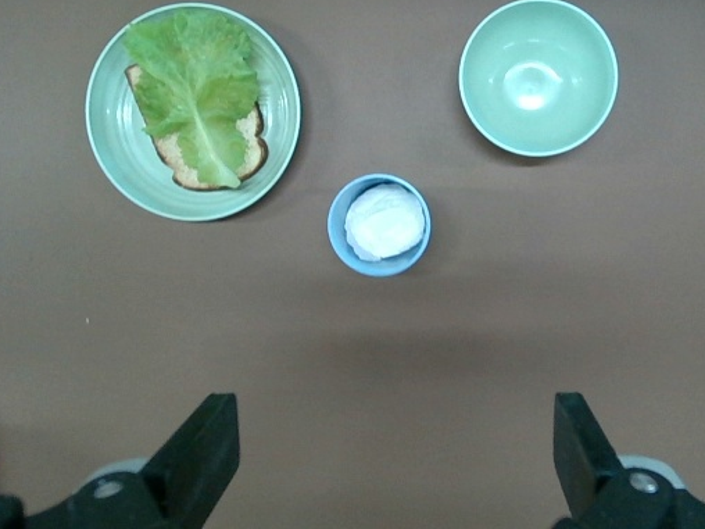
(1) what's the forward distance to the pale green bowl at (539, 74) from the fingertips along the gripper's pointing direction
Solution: 35.0 cm
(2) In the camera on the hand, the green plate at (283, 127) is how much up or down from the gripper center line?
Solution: up: 10.2 cm
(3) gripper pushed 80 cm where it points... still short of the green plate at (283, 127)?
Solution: nope
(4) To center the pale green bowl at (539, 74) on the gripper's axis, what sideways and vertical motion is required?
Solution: right: 10.9 cm, then up: 15.1 cm
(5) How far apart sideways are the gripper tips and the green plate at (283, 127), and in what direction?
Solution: left: 13.1 cm
